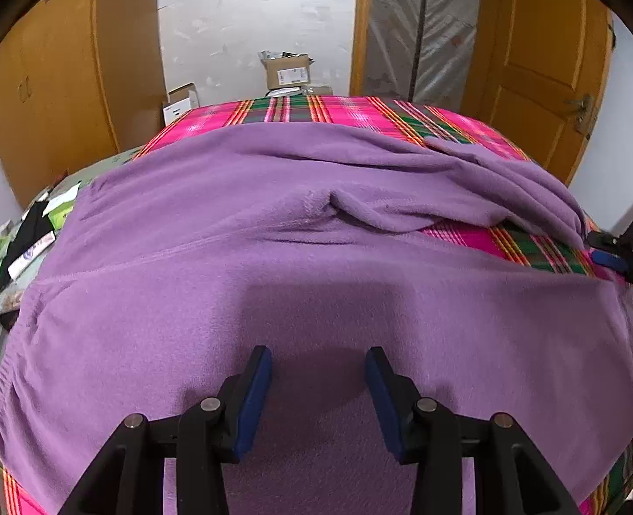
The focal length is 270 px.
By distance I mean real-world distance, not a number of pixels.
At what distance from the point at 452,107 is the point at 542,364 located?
6.275 ft

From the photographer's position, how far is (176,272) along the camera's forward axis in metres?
0.152

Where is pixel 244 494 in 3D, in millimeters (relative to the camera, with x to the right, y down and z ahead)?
(-31, 97, 75)

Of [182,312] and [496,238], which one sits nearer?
[182,312]

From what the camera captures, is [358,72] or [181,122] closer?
[181,122]

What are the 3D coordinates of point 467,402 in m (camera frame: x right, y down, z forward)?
(0.076, 0.070, 0.103)

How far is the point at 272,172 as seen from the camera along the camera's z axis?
24.1cm

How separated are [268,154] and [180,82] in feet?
4.262

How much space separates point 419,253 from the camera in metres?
0.169

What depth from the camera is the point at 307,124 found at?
262 mm

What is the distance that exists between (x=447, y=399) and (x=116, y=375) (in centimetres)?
17.4

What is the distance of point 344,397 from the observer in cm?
10.9

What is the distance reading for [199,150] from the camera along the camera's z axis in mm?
258

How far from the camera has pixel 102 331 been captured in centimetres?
12.0

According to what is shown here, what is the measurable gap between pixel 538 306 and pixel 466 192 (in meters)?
0.134

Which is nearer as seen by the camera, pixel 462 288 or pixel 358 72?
pixel 462 288

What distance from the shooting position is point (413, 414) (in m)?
0.067

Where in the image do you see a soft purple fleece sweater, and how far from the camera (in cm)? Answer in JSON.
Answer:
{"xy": [321, 248], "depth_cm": 16.6}
